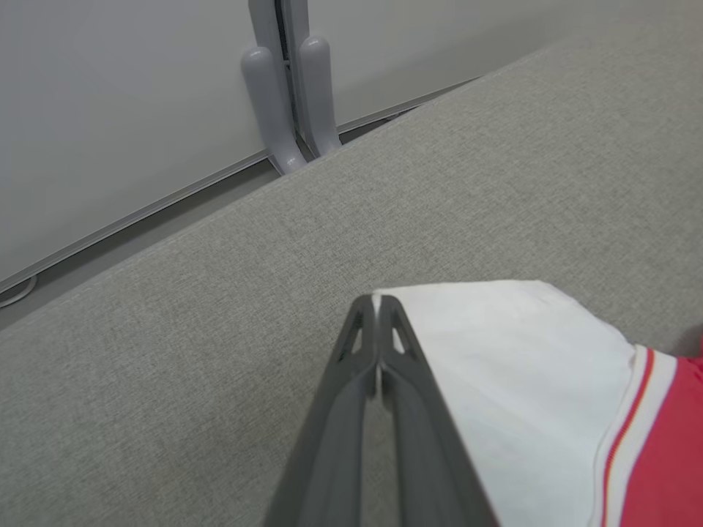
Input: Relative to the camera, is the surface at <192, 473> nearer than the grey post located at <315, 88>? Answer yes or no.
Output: Yes.
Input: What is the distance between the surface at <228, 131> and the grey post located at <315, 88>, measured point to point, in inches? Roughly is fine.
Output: 5 in.
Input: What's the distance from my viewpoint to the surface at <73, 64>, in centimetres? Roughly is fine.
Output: 35 cm.
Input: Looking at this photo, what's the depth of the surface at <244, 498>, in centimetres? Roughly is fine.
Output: 15 cm.
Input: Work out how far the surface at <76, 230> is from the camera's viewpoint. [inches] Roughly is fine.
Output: 19 in.
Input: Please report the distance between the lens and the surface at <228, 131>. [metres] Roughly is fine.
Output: 0.50 m.
